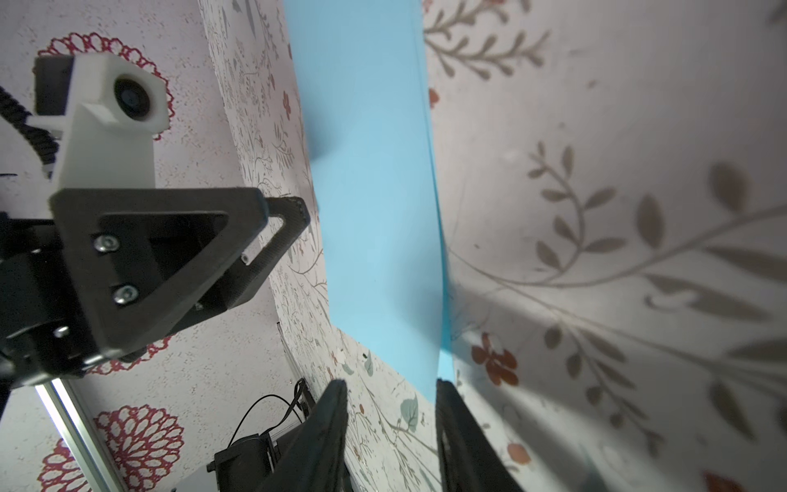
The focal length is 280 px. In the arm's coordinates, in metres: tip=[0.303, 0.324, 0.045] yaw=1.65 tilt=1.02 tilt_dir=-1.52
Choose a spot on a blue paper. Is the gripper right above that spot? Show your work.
Blue paper: pixel (356, 42)
Going straight down, the gripper lands at: (446, 361)
Gap right in the image ≈ -0.058 m
Gap up in the image ≈ 0.105 m
Image right, in the arm's axes = (cos(yaw), sin(yaw)) = (cos(1.65), sin(1.65)) = (-0.079, 0.997)
Image up, in the arm's axes = (-sin(yaw), cos(yaw)) = (-0.997, -0.079)
Move = gap right × image right + gap up × image up = -0.058 × (-0.079, 0.997) + 0.105 × (-0.997, -0.079) = (-0.100, -0.066) m
Target = tip + move = (0.303, 0.324) + (-0.100, -0.066) = (0.203, 0.258) m
Distance to move = √((-0.100)² + (-0.066)²) = 0.120 m
Lined up (within 0.02 m)? 0.120 ≥ 0.02, so no
